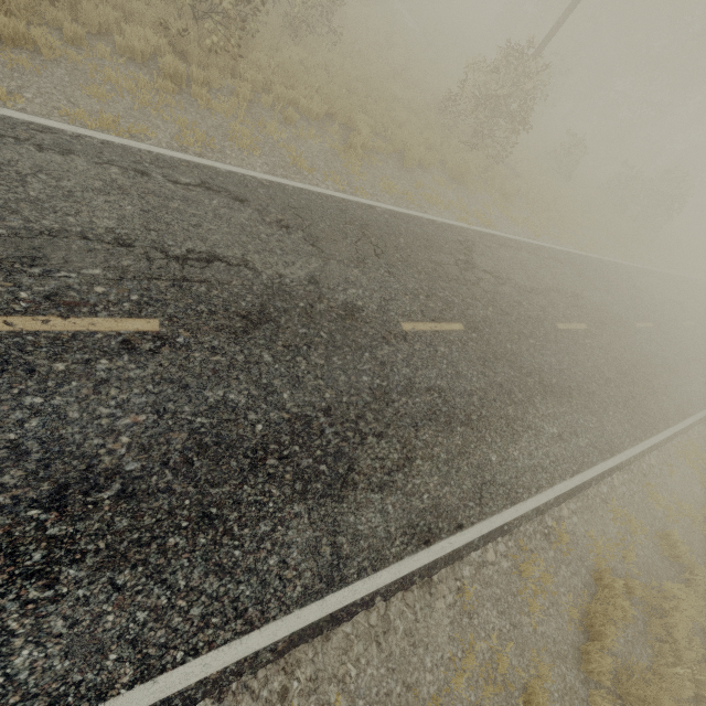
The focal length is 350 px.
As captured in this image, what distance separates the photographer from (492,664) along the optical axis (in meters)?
4.74

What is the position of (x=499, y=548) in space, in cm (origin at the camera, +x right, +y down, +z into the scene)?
(234, 314, 566)

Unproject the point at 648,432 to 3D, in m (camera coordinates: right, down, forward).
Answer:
(8.16, 2.21, 9.77)

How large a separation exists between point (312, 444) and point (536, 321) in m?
7.55

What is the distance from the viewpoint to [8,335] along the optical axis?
3.65m

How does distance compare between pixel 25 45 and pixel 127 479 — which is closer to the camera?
pixel 127 479

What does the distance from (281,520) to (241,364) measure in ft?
6.64

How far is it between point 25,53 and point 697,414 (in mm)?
19898

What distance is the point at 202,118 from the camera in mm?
7320

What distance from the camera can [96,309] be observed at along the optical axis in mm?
4199

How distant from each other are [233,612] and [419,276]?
21.9 feet

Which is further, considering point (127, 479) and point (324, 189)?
point (324, 189)

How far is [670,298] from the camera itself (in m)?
17.8

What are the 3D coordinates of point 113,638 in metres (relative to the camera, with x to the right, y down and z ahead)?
(-2.08, 2.47, 3.05)

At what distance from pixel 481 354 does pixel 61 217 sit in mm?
7392

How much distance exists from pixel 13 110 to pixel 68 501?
224 inches

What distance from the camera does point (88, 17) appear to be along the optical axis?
685 cm

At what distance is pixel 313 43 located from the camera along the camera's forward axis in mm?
11172

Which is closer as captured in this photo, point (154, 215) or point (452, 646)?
point (452, 646)

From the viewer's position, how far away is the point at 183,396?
4211 millimetres

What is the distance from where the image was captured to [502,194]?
13719 mm

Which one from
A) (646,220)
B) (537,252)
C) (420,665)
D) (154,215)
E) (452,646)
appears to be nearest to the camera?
(420,665)

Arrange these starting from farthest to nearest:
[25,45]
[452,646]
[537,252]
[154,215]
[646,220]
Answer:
[646,220] → [537,252] → [25,45] → [154,215] → [452,646]
